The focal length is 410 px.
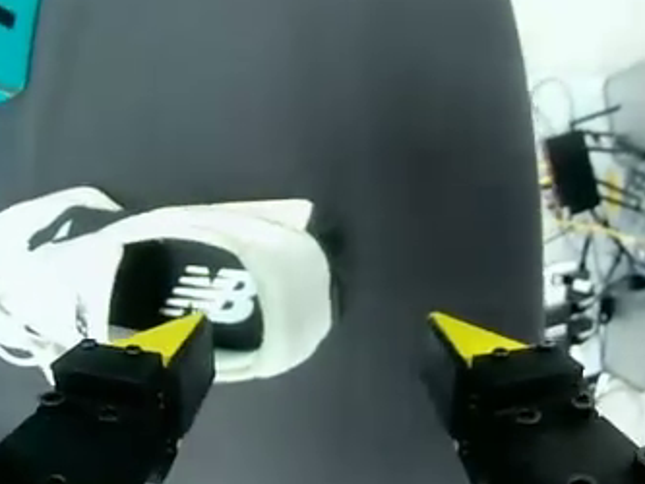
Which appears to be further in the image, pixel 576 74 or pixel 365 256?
pixel 576 74

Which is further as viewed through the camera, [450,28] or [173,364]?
[450,28]

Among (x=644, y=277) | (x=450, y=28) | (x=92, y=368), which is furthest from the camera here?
(x=644, y=277)

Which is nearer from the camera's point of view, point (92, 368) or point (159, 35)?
point (92, 368)

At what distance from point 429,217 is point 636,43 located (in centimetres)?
129.0

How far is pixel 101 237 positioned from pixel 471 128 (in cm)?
22.1

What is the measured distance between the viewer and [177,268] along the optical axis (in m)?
0.216

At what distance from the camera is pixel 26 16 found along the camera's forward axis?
0.237 m

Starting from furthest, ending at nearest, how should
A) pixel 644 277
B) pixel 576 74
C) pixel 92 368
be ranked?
pixel 576 74 → pixel 644 277 → pixel 92 368

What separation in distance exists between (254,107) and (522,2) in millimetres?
1089

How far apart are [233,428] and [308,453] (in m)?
0.056

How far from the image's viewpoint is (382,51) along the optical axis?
239 millimetres

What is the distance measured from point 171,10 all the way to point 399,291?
250 millimetres

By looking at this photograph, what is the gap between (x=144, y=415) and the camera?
0.071 meters

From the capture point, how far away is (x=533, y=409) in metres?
0.077

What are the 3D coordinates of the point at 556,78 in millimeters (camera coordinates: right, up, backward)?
(594, 384, -843)

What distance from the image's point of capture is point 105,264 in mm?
167

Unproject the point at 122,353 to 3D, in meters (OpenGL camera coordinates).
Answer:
(-0.044, -0.027, -0.083)

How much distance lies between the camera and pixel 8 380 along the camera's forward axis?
0.930ft

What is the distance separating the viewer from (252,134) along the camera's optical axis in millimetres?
249

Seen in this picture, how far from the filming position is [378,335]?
0.840 ft

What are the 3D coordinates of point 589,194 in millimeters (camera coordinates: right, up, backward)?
(648, 86, -839)

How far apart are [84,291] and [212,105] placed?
0.484ft
